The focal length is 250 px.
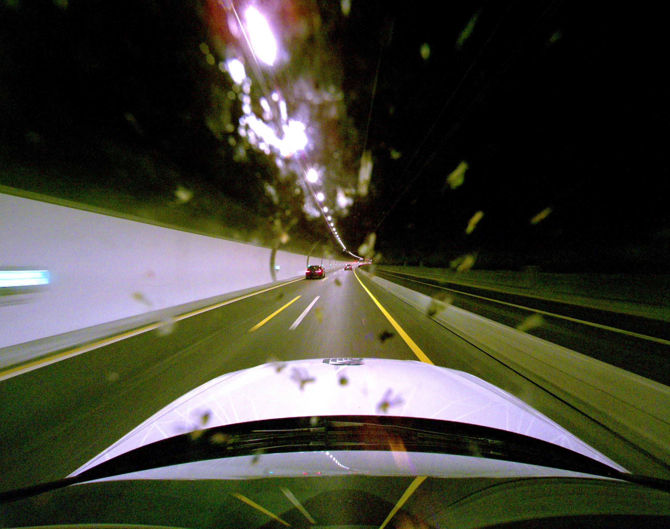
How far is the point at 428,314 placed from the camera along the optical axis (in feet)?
22.9

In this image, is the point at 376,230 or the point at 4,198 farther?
the point at 376,230

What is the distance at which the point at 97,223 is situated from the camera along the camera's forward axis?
688cm

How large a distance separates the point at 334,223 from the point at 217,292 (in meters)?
25.7

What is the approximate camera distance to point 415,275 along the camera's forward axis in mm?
30154

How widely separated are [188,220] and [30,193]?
518cm

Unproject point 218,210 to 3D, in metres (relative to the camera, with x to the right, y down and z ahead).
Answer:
(-5.83, -2.51, 12.09)

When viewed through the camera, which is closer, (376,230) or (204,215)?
(204,215)

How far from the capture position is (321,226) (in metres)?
34.7

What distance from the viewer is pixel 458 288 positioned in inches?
561

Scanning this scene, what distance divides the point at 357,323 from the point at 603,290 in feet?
32.5

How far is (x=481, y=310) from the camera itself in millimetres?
7761

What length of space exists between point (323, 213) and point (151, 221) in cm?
1973

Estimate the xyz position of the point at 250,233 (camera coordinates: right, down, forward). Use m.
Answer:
(-6.10, -1.97, 17.15)

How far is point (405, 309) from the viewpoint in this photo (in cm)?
837

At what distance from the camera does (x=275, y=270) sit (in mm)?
24639

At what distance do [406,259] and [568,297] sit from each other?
106 ft

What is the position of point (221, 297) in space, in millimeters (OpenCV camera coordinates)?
(-5723, 1677, 12177)

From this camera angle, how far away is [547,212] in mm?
11605

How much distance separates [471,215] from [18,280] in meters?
20.3

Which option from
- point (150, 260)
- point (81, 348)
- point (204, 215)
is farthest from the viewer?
point (204, 215)

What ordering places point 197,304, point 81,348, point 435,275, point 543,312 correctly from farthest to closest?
1. point 435,275
2. point 197,304
3. point 543,312
4. point 81,348

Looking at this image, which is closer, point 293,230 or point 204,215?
point 204,215
